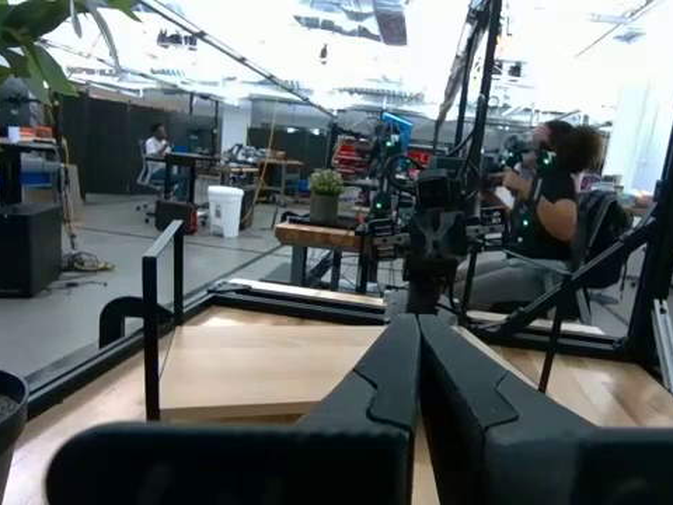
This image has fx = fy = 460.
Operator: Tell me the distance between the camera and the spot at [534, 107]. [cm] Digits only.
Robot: 467
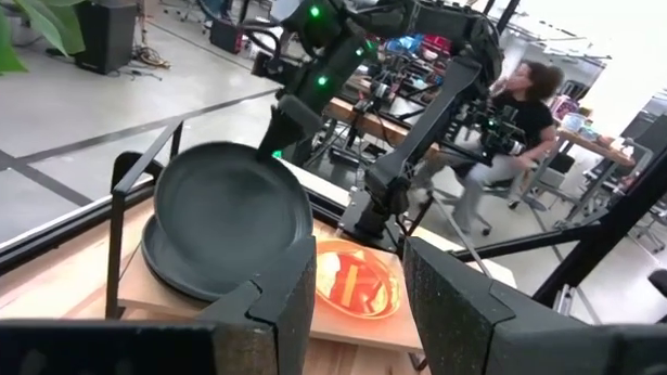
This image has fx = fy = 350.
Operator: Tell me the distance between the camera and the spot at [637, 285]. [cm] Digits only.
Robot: 331
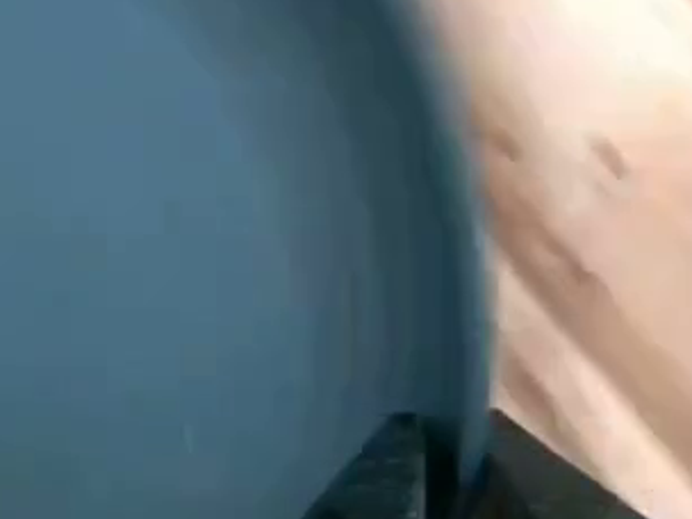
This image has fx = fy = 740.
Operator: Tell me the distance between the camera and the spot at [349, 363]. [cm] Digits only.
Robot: 12
